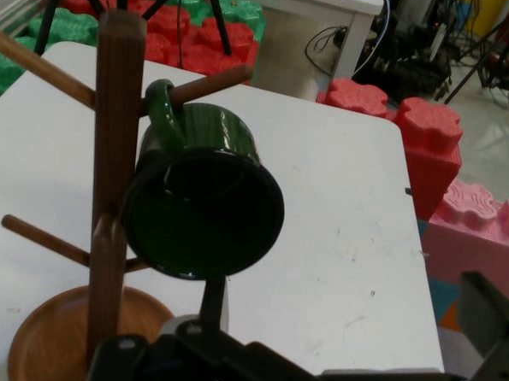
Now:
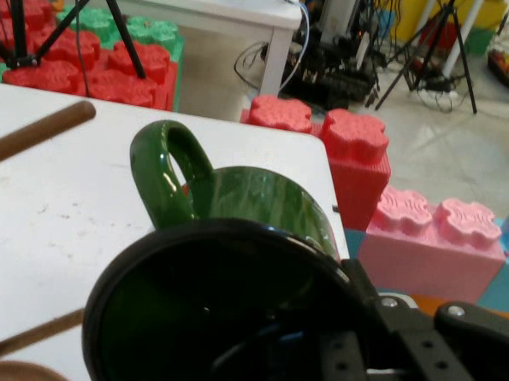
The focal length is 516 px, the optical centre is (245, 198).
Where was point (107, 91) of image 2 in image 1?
[196, 65]
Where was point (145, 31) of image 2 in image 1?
[231, 9]
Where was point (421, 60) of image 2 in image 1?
[496, 56]
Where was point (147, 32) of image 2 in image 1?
[233, 11]
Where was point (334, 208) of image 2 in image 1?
[407, 191]
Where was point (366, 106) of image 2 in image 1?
[435, 99]
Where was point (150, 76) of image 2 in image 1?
[235, 53]
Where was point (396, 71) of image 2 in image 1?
[470, 66]
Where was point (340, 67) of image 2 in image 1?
[413, 58]
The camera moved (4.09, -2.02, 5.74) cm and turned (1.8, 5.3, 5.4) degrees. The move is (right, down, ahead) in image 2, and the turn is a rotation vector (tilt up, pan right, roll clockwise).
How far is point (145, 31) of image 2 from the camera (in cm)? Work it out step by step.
Same point in image 1: (231, 9)
Lens distortion: small
With the camera's turn undone = (231, 9) rotated by (-1.8, -5.3, -5.4) degrees = (166, 30)
Disparity in x = 166 - 145 = 21 px
Pixels from centre = 166 - 245 = -79 px
Depth = (focal length * move right - pixels from centre * move ahead) / disparity = (516 * 4.09 - (-79) * 5.74) / 21 = (2110.44 - (-453.46)) / 21 = 2563.9 / 21 = 122.1 cm
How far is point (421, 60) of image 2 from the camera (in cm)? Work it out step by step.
Same point in image 1: (496, 56)
Lens distortion: small
With the camera's turn undone = (496, 56) rotated by (-1.8, -5.3, -5.4) degrees = (425, 59)
Disparity in x = 425 - 421 = 4 px, too small to triangulate
Depth by eye: about 271.8 cm
